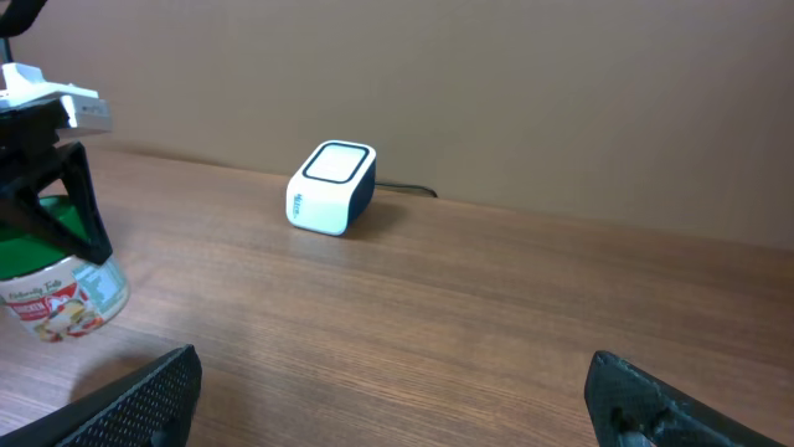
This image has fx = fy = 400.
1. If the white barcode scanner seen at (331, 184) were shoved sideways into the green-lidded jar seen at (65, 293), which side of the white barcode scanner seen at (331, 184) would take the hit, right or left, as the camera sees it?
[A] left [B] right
[A]
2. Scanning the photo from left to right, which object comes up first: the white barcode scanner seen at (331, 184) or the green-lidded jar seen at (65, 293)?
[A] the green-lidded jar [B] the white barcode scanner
[A]
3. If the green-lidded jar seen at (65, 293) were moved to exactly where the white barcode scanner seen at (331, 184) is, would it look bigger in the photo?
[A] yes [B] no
[B]
